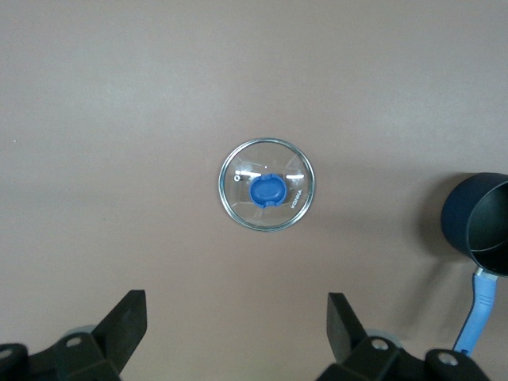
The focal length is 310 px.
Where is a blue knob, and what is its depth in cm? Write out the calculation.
Position in the image: (268, 190)
Endpoints: (249, 193), (287, 187)
Span in pixels = sqrt((287 - 249)^2 + (193 - 187)^2) = 38 px
Real span: about 6.4 cm
Distance from the camera = focal length * real span / span in pixels = 310 * 6.4 / 38 = 52.2 cm
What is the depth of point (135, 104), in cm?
53.9
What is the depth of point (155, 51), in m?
0.52
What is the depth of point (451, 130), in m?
0.54
